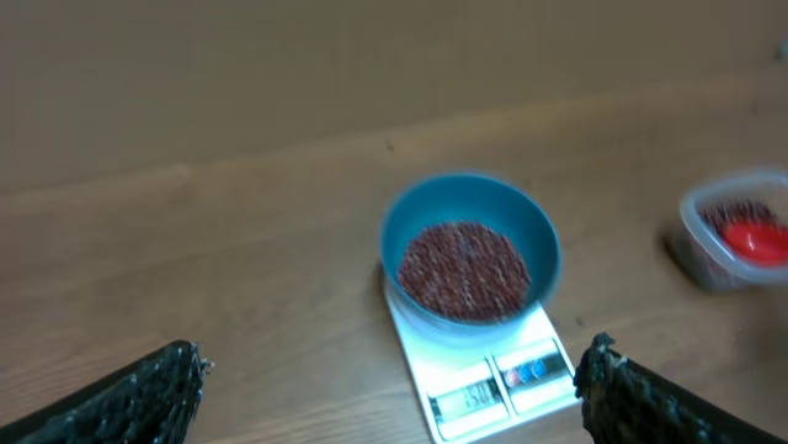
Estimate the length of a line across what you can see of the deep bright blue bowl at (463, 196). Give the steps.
Real span ≈ 16.9 cm
Edges: (381, 249), (559, 249)
Span in pixels = 559 - 381 = 178 px
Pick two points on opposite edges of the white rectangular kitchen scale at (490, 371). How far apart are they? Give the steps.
Real span ≈ 15.2 cm
Edges: (409, 367), (549, 322)
Span in pixels = √((549 - 409)² + (367 - 322)²) = 147 px
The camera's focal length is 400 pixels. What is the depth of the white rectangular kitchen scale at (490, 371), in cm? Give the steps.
Distance from the camera = focal length · real span / span in pixels = 400 · 15.2 / 147 = 41.4 cm
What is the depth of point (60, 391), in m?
0.391
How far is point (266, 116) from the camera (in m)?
0.557
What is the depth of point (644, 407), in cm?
7.4
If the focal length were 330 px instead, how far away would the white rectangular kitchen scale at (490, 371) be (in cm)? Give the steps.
Distance from the camera = focal length · real span / span in pixels = 330 · 15.2 / 147 = 34.1 cm
